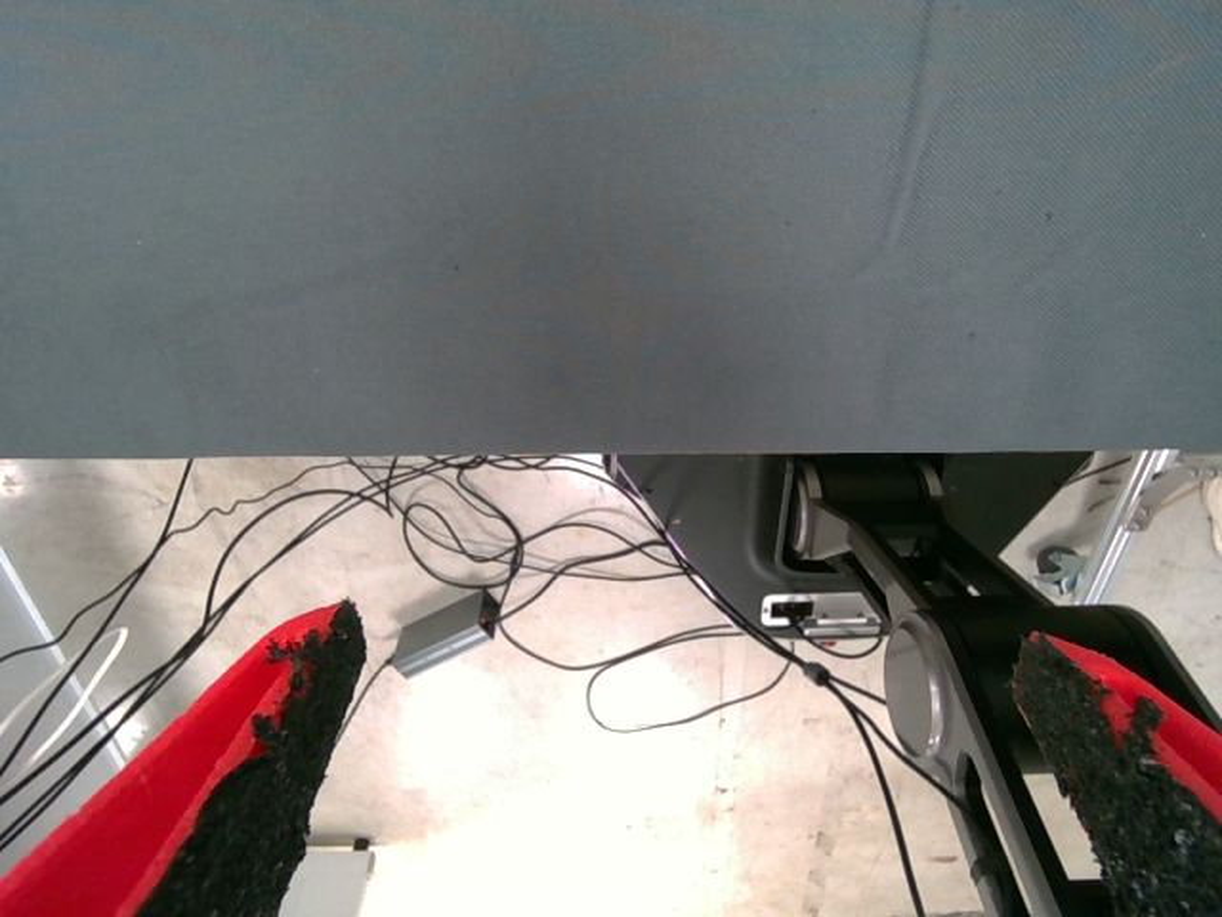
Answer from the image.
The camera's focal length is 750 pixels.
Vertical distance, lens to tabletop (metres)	0.22
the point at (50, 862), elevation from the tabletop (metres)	0.18
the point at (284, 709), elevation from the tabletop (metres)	0.17
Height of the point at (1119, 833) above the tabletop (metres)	0.17
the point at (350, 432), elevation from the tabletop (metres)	0.00
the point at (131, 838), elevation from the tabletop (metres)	0.18
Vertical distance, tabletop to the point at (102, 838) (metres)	0.18
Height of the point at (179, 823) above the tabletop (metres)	0.18
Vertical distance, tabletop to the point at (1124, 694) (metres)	0.16
